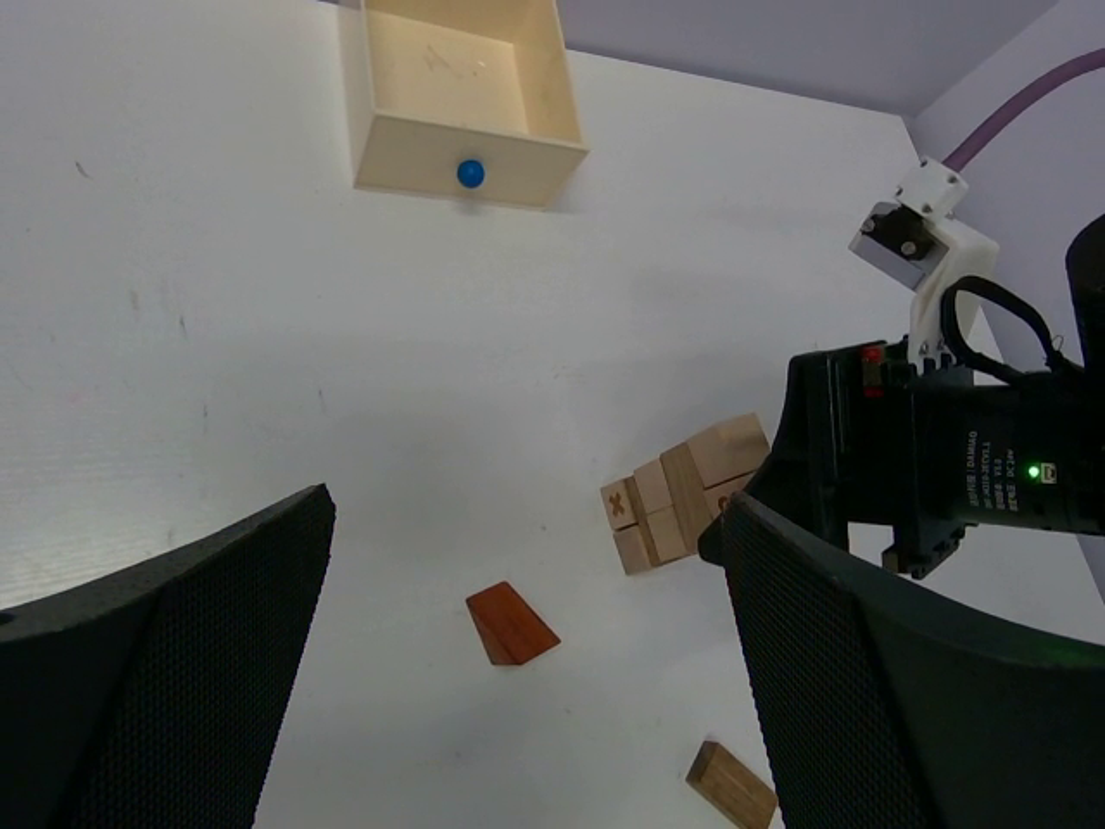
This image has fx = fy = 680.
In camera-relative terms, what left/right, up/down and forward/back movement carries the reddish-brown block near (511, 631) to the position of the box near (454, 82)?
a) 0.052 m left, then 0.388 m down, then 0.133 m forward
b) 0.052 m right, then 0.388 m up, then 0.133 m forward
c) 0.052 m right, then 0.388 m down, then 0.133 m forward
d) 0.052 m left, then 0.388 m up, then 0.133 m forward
d
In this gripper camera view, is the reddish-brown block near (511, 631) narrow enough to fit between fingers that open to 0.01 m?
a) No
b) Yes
a
